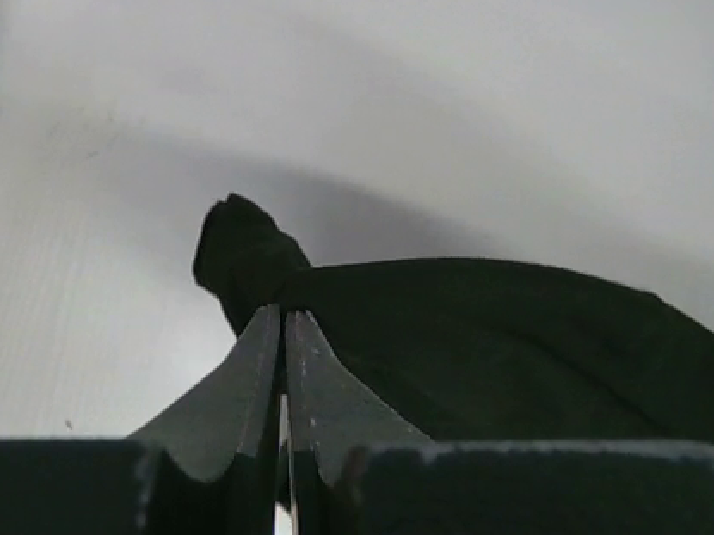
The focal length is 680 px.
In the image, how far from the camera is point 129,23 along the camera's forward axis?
0.429 m

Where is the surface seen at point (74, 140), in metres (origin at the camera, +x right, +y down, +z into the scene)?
(-0.184, -0.083, 0.422)

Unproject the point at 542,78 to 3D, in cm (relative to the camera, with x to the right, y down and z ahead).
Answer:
(13.5, -13.9, 50.5)

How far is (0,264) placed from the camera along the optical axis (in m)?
0.411

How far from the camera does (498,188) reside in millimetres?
495

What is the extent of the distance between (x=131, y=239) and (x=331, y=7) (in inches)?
8.31

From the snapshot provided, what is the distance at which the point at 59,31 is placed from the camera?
0.418 meters

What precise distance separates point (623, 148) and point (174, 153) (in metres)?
0.331

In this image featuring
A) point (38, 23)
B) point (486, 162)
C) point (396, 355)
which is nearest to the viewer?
point (396, 355)

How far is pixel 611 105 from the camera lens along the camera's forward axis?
519mm

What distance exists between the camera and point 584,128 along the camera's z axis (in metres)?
0.513

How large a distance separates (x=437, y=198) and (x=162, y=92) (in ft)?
0.668

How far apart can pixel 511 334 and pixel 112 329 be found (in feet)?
0.829

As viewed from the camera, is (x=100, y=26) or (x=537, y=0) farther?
(x=537, y=0)

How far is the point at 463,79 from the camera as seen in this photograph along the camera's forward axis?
0.489 metres

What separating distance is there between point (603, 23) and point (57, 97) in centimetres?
39.8

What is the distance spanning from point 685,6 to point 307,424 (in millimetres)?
566

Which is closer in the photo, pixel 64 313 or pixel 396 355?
pixel 396 355

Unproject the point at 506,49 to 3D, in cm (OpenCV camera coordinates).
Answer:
(10.8, -15.9, 49.8)

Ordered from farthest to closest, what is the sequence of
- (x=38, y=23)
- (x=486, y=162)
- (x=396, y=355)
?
(x=486, y=162)
(x=38, y=23)
(x=396, y=355)

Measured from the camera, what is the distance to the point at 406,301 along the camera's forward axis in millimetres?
313

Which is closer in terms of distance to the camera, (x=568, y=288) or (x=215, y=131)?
(x=568, y=288)

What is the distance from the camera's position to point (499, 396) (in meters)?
0.325
